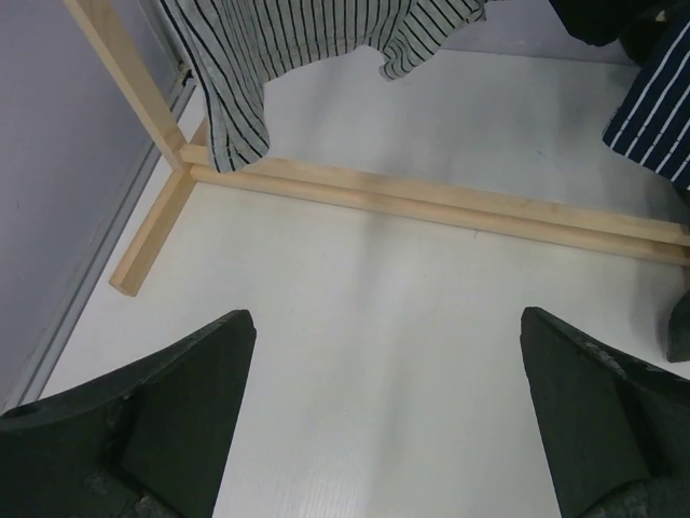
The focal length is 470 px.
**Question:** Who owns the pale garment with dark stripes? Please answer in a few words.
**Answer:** The photo cannot show that.

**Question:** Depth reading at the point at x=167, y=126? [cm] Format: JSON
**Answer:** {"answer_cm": 42.9}

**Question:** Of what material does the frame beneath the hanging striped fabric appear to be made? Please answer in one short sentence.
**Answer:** The frame appears to be made of light-coloured wood.

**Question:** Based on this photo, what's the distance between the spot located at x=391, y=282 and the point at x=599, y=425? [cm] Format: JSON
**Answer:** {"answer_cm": 32.0}

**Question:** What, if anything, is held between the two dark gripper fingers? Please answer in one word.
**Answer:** Nothing

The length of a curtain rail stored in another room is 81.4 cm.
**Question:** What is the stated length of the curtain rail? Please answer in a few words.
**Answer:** It is 81.4 cm.

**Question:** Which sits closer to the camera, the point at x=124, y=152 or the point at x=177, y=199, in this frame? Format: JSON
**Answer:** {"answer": "point at x=177, y=199"}

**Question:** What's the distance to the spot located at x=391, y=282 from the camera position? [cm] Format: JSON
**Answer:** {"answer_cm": 40.7}

